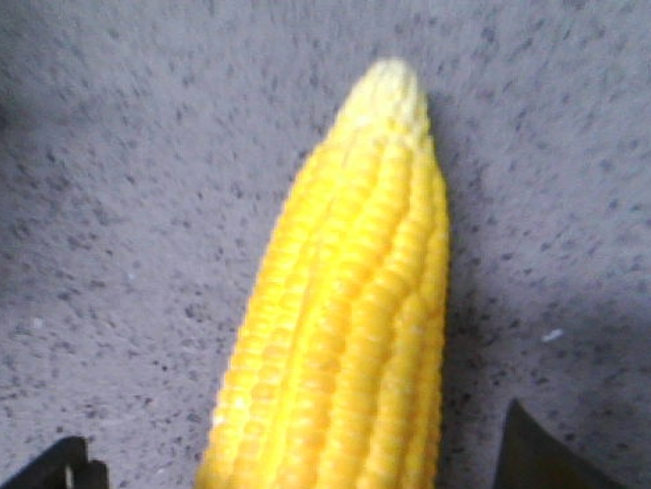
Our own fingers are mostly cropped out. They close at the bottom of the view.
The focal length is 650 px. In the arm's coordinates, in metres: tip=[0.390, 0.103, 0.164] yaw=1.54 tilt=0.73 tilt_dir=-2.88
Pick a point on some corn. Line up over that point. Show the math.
Corn: at (341, 371)
Spot straight below the gripper: (311, 482)
Gap right in the image ≈ 0.007 m
Gap up in the image ≈ 0.021 m
Image right, in the arm's axes = (cos(yaw), sin(yaw)) = (cos(1.54), sin(1.54)) = (0.031, 1.000)
Image up, in the arm's axes = (-sin(yaw), cos(yaw)) = (-1.000, 0.031)
Move = gap right × image right + gap up × image up = 0.007 × (0.031, 1.000) + 0.021 × (-1.000, 0.031) = (-0.021, 0.008) m
New position = tip + move = (0.390, 0.103) + (-0.021, 0.008) = (0.369, 0.111) m
Distance to move = √((-0.021)² + 0.008²) = 0.022 m
Lined up before moving (within 0.02 m)? 0.022 ≥ 0.02, so no
